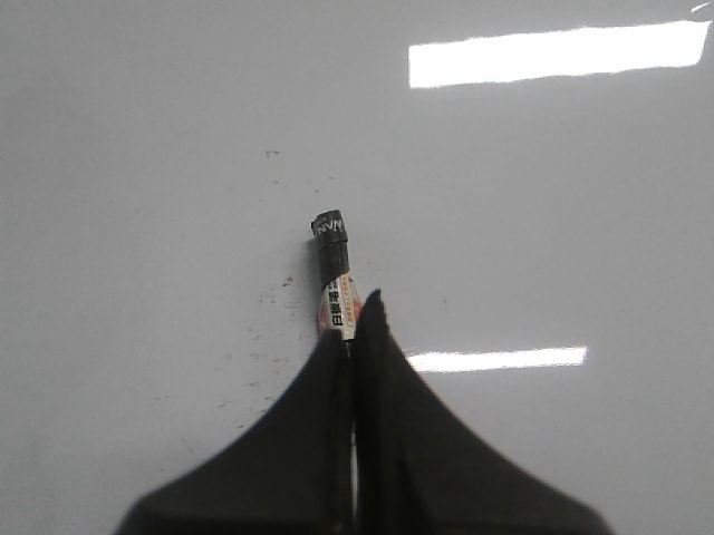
Query: Tell me the distance between the point at (245,99) and the point at (478,159). [centimeters] Answer in a sentence.
Result: My estimate is 16.9 cm.
Query: Can you see whether the point at (228,90) or the point at (627,498) is farther from the camera? Answer in a sentence.
Result: That would be the point at (228,90).
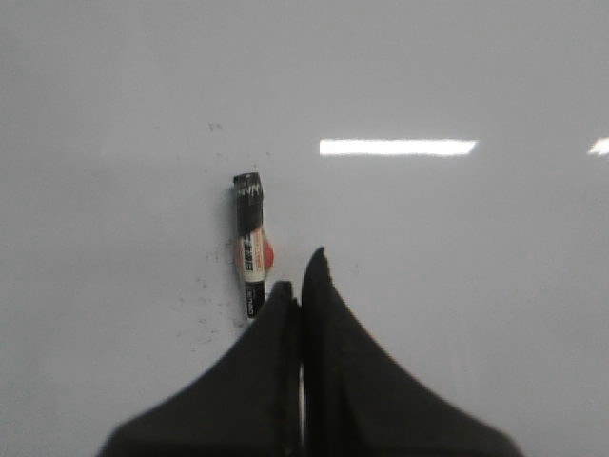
Query: Tell me the distance between the point at (474,38) and the point at (556,42). [centimeters] Answer in a sentence.
Result: My estimate is 6.2 cm.
